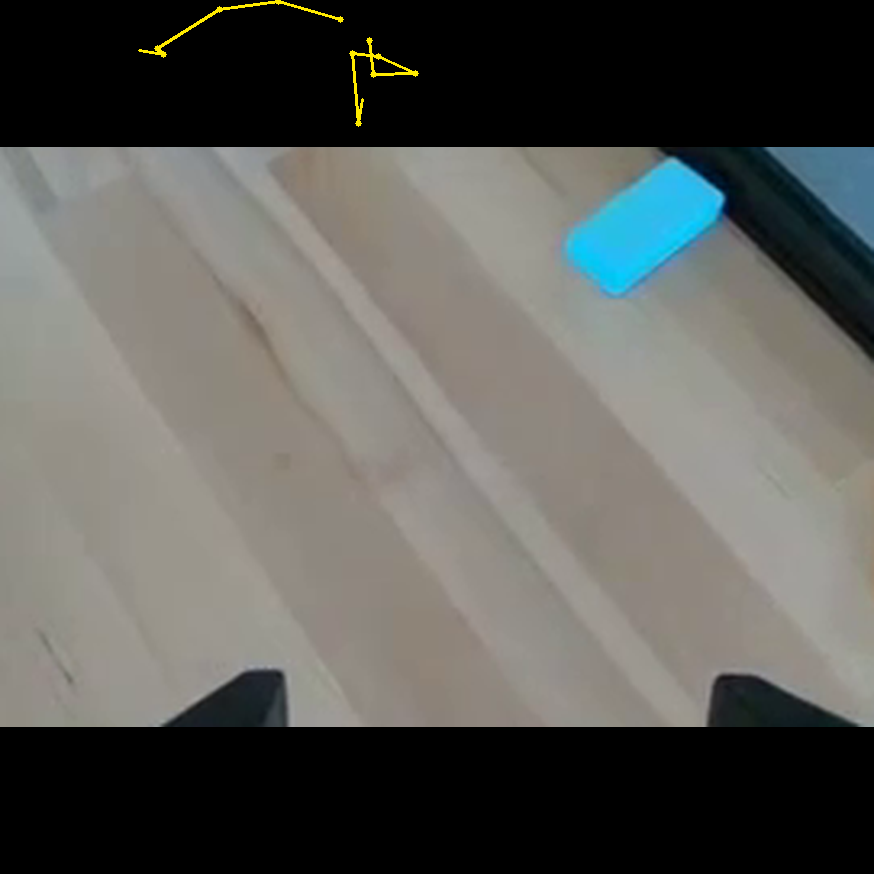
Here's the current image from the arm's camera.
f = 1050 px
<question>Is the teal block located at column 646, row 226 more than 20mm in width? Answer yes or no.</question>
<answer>Yes</answer>
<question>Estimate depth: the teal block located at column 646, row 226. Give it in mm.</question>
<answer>417mm</answer>
